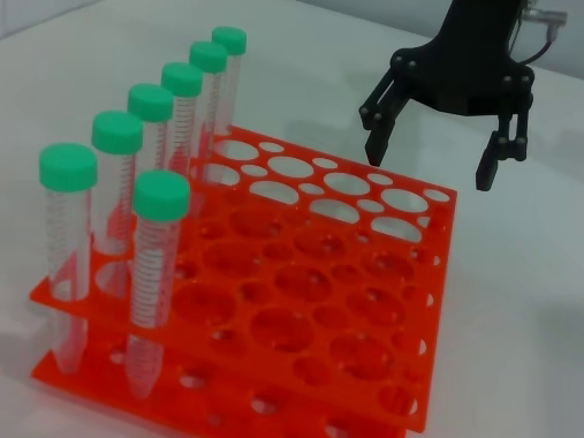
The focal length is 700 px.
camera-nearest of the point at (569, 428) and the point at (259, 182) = point at (569, 428)
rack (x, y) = (214, 417)
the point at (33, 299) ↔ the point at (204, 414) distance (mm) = 88
